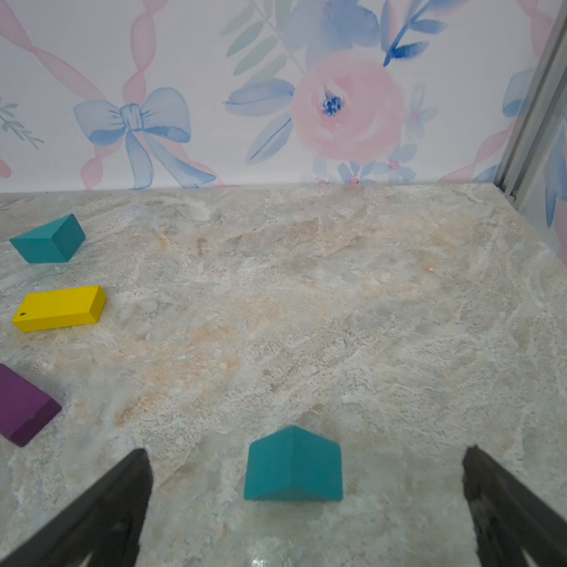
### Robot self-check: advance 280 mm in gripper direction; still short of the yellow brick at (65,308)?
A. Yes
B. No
B

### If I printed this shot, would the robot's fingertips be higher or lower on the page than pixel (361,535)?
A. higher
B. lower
A

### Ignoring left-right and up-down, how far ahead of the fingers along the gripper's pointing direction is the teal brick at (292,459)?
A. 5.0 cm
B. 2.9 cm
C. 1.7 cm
A

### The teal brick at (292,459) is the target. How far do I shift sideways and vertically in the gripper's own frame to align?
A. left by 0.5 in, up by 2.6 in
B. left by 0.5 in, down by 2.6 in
B

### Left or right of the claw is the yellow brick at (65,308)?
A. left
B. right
A

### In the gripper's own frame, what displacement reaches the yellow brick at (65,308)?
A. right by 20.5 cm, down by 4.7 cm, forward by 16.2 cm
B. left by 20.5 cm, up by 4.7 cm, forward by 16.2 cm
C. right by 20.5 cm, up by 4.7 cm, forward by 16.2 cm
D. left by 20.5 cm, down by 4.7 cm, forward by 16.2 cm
D

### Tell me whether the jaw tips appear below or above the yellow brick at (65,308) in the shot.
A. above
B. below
B

